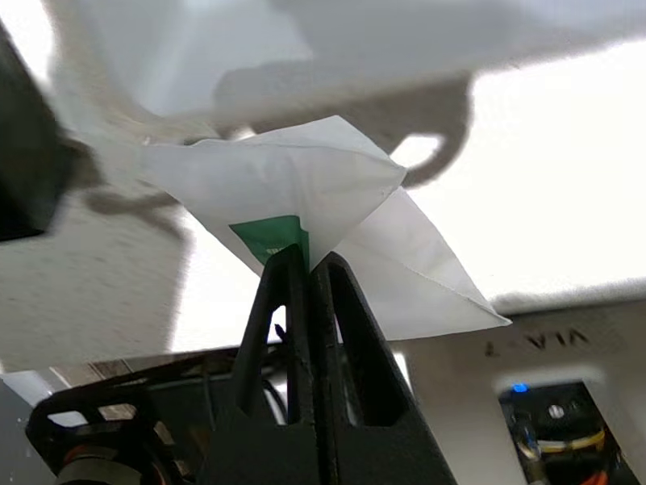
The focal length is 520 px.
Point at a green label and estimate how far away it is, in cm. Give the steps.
Pixel: (266, 235)
Opposite edges: (243, 241), (308, 239)
Size in pixels = √((308 − 243)² + (241 − 239)²) = 65 px
Physical size ≈ 1.8 cm
Distance = focal length × physical size ÷ size in pixels = 520 × 1.8 ÷ 65 = 14.4 cm
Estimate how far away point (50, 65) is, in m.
0.18
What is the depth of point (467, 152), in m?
0.20
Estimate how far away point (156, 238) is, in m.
0.23
